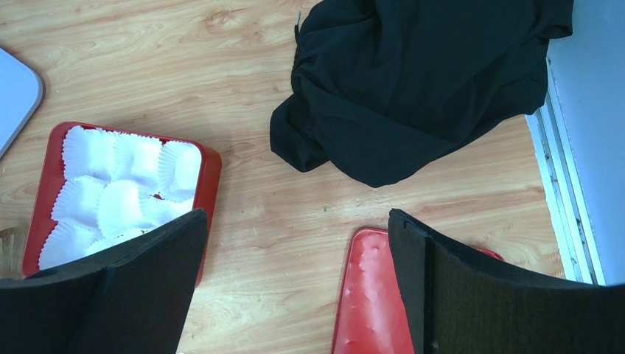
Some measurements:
Panning which way, left or right, would carry the black cloth at 417,70 out of view before it ever reaches the centre?
(a) right
(b) left
(b) left
Which vertical edge of the picture, left or right, is furthest from the red box at 53,180?
(a) right
(b) left
(a) right
If the black cloth at 417,70 gets towed away from the middle of the image, which side goes last, left or right?
(a) right
(b) left
(b) left
